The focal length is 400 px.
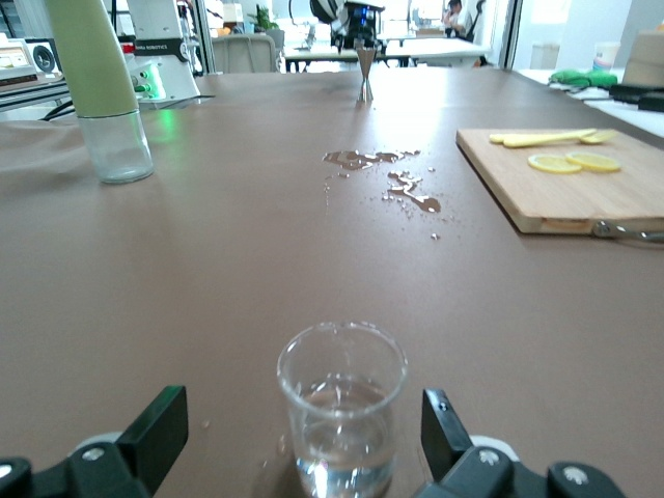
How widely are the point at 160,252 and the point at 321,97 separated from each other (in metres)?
0.815

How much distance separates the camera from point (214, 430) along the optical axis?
0.193 metres

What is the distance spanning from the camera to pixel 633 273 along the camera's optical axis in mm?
300

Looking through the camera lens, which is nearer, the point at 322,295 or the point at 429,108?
the point at 322,295

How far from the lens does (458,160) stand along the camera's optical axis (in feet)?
1.812

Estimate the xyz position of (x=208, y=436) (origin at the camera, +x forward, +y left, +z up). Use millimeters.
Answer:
(190, 60, -88)

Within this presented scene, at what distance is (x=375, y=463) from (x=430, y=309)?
118 mm

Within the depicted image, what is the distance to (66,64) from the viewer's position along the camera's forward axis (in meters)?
0.444

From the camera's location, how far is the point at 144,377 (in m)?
0.224

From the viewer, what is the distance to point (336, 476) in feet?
0.551

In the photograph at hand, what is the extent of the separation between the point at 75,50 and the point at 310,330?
1.392 ft

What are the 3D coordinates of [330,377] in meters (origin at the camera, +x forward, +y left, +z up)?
(0.220, 0.002, -0.069)

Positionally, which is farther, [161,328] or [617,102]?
[617,102]

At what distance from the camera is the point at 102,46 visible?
446 mm

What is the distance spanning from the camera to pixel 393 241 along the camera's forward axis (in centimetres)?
35.3

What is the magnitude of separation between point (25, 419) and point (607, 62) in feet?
5.546

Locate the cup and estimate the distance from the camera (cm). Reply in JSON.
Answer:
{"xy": [342, 410], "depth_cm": 19.9}

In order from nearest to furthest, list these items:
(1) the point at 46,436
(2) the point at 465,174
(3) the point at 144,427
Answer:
(3) the point at 144,427 → (1) the point at 46,436 → (2) the point at 465,174
